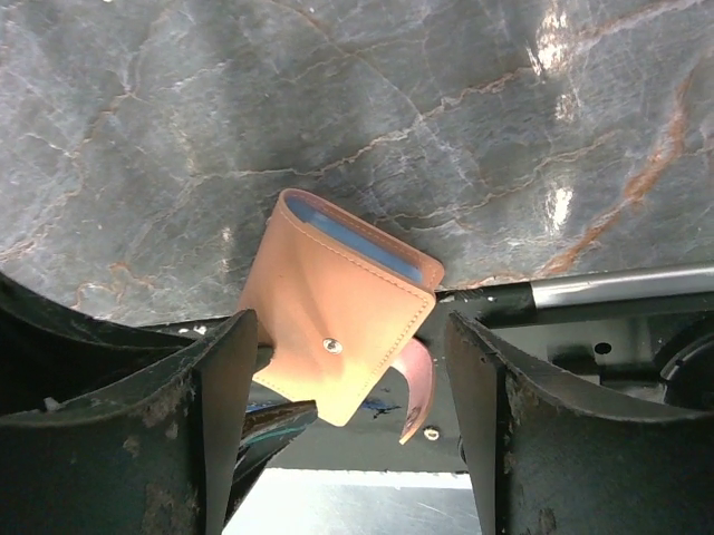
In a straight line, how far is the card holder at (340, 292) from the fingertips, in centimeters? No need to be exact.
3
